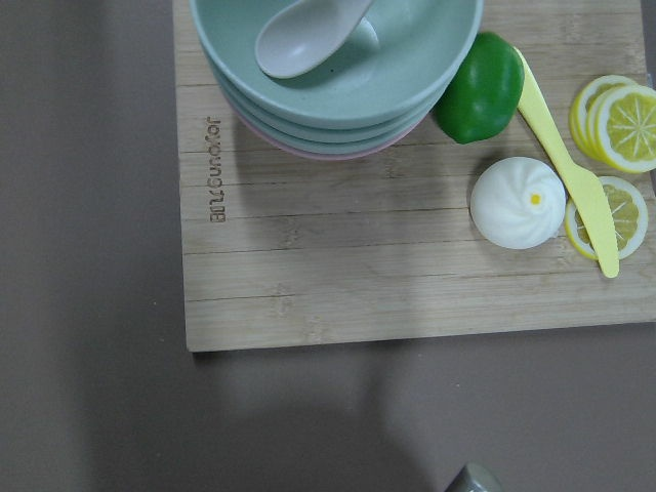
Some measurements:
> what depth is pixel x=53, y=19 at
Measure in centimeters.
32.6
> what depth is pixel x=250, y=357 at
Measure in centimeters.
32.5
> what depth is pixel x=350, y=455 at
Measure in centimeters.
32.7
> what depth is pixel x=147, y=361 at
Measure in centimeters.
32.1
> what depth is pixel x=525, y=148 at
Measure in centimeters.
32.6
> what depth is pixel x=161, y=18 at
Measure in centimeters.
33.1
